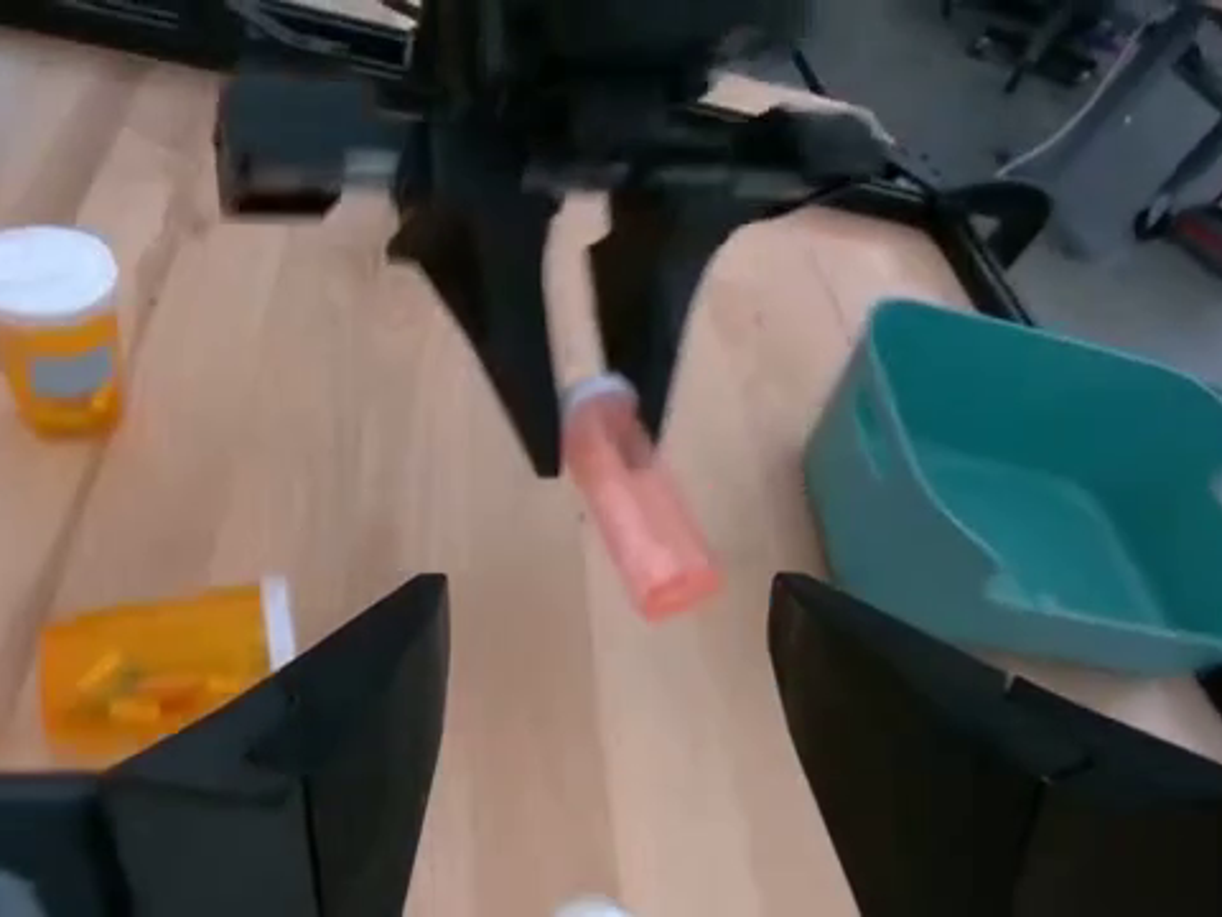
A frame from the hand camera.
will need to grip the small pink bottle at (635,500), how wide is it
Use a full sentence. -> The estimated width of the small pink bottle at (635,500) is 2.1 centimeters.
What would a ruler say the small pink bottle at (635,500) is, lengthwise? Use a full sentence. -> The object referred to as the small pink bottle at (635,500) is roughly 6.7 centimeters long.
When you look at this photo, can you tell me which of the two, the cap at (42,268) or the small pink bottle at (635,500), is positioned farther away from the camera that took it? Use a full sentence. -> Of the cap at (42,268) and the small pink bottle at (635,500), the camera is farther from the cap.
